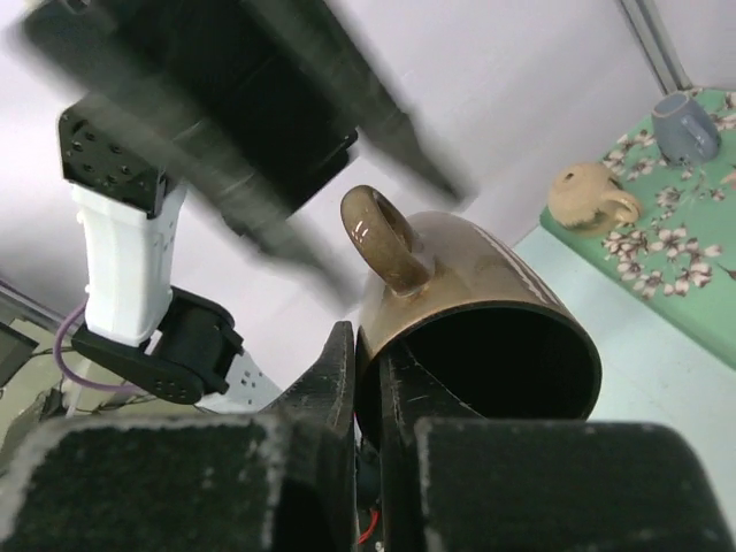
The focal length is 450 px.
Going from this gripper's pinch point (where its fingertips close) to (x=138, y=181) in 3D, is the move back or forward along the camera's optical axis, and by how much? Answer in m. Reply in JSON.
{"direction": "forward", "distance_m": 0.130}

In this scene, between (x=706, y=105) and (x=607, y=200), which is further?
(x=706, y=105)

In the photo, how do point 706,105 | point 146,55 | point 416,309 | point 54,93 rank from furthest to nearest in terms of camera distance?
point 706,105, point 54,93, point 146,55, point 416,309

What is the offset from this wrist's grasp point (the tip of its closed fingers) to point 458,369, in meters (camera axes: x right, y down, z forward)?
(0.033, 0.017, 0.018)

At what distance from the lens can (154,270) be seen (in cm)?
35.4

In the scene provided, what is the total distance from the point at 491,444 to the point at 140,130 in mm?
154

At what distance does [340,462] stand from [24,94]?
0.76m

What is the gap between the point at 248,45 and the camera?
154 millimetres

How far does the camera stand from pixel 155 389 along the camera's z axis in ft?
1.43

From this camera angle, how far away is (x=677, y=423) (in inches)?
17.52

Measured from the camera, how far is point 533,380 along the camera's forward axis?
0.15m

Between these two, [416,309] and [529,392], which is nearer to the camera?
[416,309]

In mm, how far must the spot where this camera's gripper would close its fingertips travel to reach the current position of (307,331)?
759

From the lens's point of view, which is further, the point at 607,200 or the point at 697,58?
the point at 697,58

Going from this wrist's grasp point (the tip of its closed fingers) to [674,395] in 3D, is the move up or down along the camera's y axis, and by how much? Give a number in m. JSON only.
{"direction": "down", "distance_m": 0.104}

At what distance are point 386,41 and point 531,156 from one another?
1.041 ft

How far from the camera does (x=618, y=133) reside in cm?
78.8

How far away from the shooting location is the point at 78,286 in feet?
2.42

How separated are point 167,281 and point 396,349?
1.107 feet

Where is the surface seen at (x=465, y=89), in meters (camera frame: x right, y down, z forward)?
(0.146, -0.301, 0.710)

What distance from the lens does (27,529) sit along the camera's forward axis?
2.9 centimetres

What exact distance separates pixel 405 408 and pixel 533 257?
712 mm

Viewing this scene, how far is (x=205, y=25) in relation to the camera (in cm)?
14.7

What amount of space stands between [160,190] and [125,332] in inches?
6.42

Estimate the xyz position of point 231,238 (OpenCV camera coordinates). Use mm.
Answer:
(-243, -69, 772)

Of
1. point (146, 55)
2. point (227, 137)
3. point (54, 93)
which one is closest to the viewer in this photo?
point (146, 55)

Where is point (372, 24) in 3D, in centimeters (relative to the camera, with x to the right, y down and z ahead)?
(-0.2, -36.7, 64.4)
